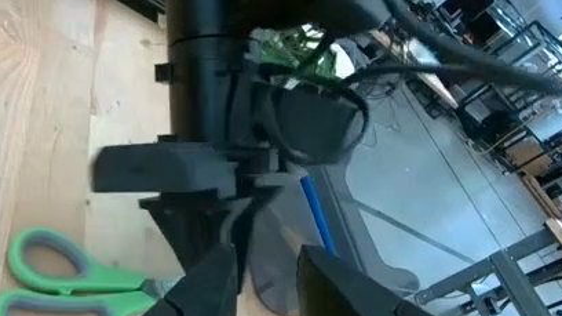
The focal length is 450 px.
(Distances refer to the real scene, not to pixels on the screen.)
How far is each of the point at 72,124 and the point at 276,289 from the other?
21.5 centimetres

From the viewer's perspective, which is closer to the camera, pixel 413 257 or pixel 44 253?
pixel 44 253

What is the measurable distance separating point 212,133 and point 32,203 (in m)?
0.13

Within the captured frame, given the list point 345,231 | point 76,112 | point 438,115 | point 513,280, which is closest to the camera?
point 76,112

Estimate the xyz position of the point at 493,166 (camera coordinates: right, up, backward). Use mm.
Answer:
(2076, -91, -4691)

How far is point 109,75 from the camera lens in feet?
1.32

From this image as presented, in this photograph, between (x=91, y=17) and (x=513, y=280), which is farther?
(x=513, y=280)

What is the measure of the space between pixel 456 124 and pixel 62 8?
5.04m

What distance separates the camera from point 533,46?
14.804 feet

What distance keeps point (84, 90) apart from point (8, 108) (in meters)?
0.08

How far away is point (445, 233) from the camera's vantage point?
3365 mm

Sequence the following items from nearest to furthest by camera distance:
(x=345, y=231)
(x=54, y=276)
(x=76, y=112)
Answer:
(x=54, y=276), (x=76, y=112), (x=345, y=231)

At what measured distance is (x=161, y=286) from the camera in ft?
0.99

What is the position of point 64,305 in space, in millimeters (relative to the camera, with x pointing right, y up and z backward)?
(-126, -86, -240)

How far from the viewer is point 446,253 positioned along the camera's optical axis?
3.19m

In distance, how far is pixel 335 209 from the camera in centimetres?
52.5

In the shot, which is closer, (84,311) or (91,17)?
(84,311)

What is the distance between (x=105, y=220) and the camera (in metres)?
0.30

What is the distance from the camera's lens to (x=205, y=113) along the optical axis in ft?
0.80

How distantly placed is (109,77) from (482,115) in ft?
16.04

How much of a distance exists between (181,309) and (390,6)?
20.6 centimetres

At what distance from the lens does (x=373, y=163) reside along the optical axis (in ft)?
10.47

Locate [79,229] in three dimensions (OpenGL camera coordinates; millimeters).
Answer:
(-135, -48, -280)
